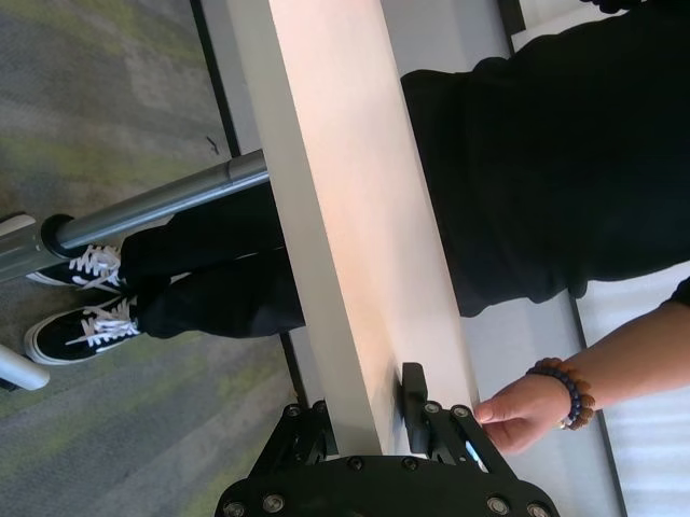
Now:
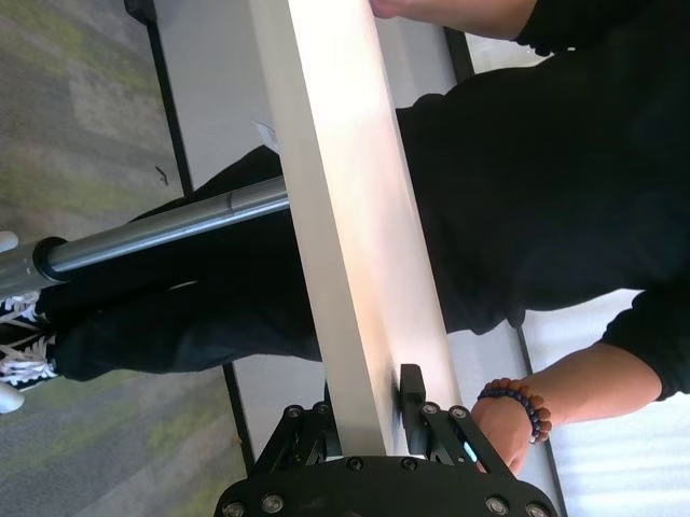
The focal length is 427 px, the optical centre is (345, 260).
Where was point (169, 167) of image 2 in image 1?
[219, 136]
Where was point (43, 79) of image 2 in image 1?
[103, 58]
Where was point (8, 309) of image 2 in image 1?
[95, 275]
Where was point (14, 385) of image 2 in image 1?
[106, 341]
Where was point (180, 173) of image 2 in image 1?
[229, 142]
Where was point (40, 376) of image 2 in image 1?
[126, 333]
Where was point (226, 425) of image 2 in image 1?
[283, 380]
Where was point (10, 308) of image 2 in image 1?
[97, 274]
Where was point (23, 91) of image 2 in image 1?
[87, 71]
